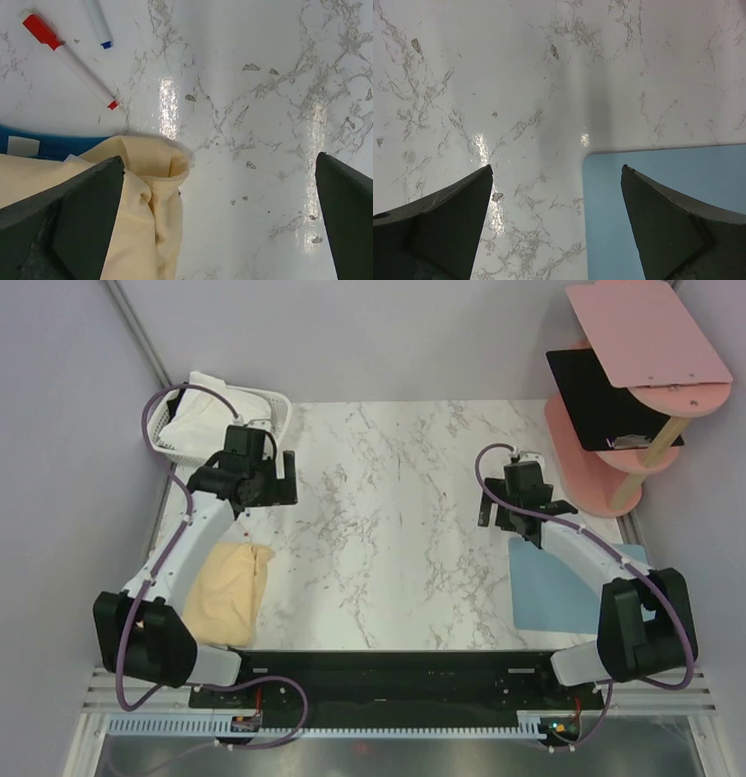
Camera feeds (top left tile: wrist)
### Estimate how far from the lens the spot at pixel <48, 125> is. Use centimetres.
I'd say 32.8 cm.

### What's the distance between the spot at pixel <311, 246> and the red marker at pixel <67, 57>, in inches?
My estimate is 11.5 in.

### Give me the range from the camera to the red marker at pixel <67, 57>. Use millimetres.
Somewhere near 304 mm.

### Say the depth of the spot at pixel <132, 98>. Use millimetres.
I'd say 315 mm.

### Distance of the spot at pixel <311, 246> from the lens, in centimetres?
33.2 cm from the camera.

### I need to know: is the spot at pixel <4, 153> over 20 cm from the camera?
yep

